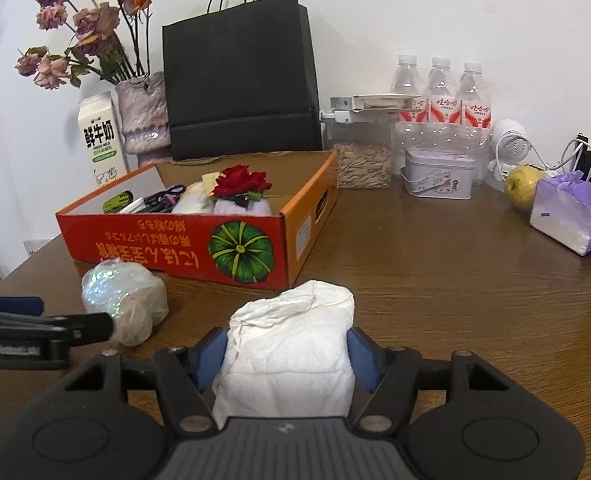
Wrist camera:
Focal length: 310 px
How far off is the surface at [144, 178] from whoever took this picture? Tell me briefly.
It's 0.467m away.
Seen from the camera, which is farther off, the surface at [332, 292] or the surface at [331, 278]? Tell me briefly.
It would be the surface at [331, 278].
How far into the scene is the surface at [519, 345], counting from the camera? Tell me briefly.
It's about 0.167m away.
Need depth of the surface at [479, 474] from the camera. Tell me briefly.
It's roughly 0.034m from the lens.
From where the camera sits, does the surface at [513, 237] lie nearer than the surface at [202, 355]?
No
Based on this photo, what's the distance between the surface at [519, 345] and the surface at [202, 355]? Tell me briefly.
Estimated: 0.209m.
